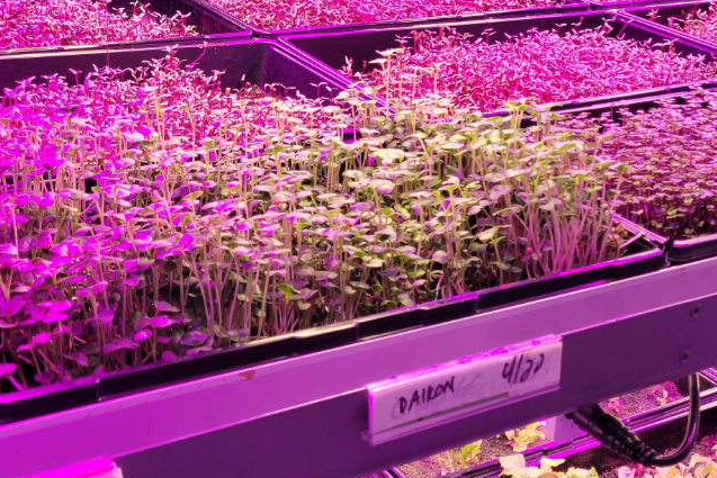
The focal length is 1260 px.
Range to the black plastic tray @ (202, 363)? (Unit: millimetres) 829 mm.
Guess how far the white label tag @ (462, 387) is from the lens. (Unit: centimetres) 88.4 cm.
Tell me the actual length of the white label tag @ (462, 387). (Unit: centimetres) 13.9 cm.
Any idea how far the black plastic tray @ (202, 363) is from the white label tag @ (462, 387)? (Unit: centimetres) 18.9 cm.
